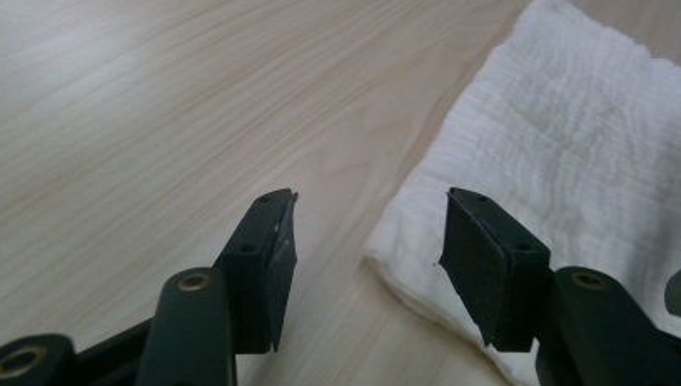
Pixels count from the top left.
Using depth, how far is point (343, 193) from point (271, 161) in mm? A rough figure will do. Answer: 36 mm
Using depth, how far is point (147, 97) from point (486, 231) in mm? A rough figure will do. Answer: 165 mm
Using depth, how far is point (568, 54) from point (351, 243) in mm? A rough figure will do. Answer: 220 mm
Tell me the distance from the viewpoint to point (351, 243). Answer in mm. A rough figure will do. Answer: 155 mm
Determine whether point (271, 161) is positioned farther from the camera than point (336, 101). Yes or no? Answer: no
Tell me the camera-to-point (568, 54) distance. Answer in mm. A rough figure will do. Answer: 256 mm
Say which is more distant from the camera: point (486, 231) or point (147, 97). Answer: point (147, 97)
